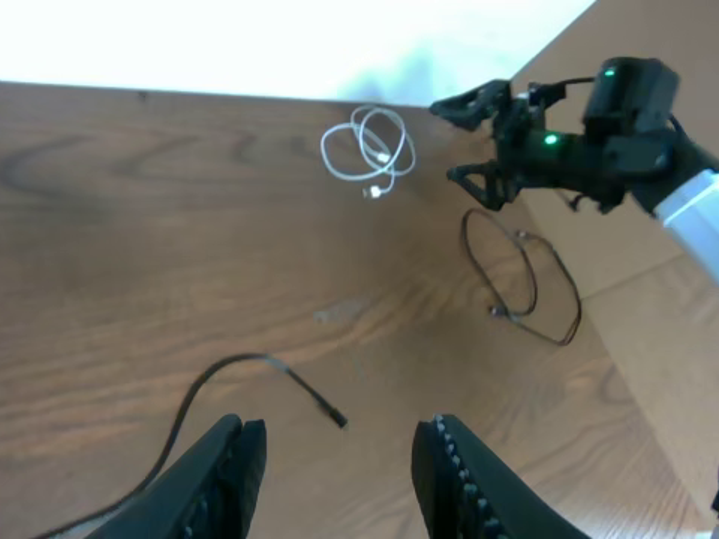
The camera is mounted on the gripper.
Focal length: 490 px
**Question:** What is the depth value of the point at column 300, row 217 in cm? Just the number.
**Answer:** 58.7

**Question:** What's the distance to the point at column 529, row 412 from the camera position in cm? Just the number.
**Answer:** 66.9

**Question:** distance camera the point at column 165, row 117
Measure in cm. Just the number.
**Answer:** 53.9

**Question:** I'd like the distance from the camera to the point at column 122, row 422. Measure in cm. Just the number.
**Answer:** 38.2

